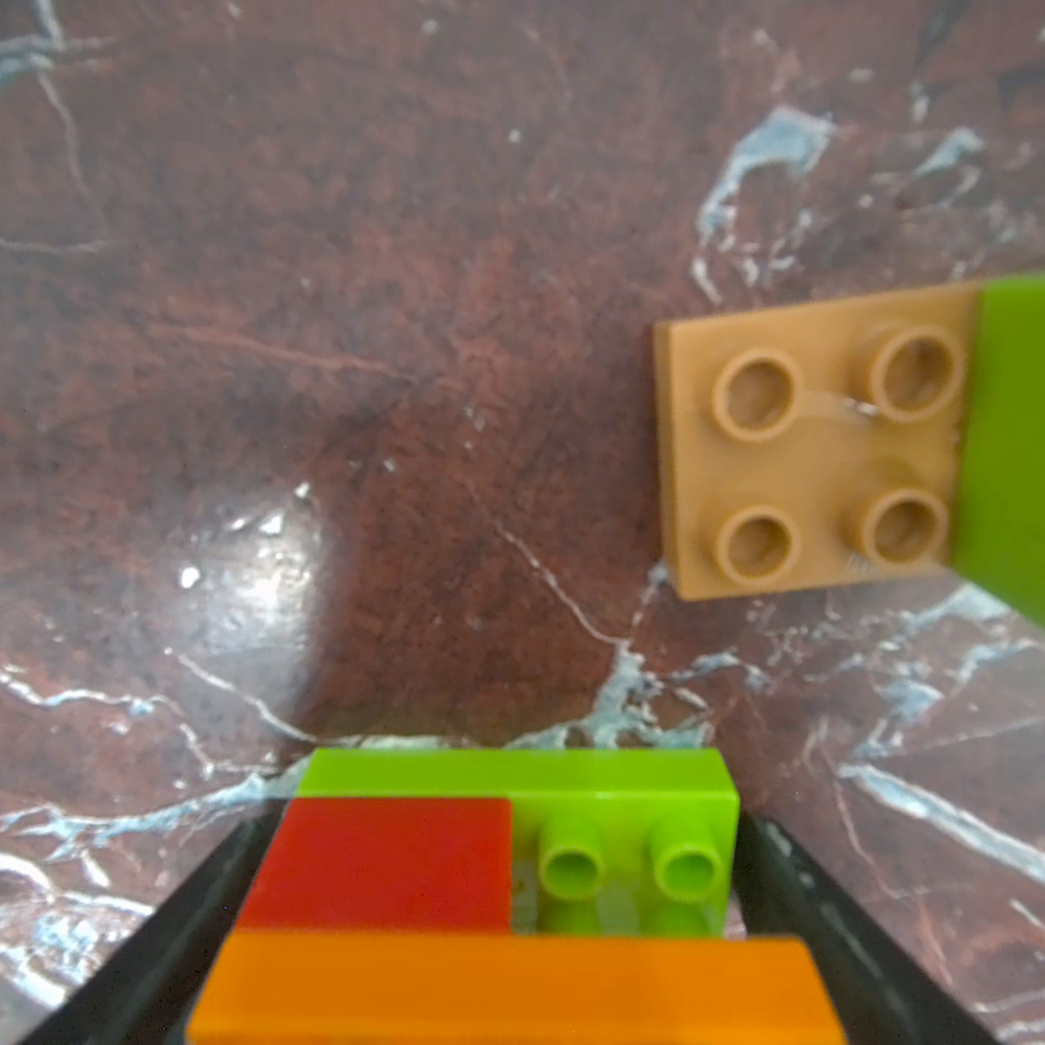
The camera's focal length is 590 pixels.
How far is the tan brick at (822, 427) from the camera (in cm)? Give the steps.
Physical size ≈ 3.1 cm
Opposite edges: (809, 303), (840, 584)
Size in pixels = sqrt((840 - 809)^2 + (584 - 303)^2) = 283 px
Distance = focal length * physical size / size in pixels = 590 * 3.1 / 283 = 6.5 cm
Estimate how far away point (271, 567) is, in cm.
8.5
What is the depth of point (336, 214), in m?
0.071
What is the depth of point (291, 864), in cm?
7.5
